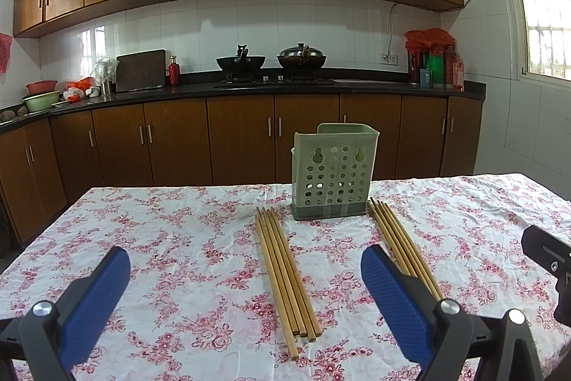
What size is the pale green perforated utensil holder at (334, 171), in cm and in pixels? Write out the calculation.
True size ≈ 15.2 cm
Opposite edges: (335, 217), (336, 122)
Apparent size = √((336 − 335)² + (217 − 122)²) = 95 px
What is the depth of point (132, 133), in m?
1.542
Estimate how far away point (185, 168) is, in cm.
161.2
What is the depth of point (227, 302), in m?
0.274
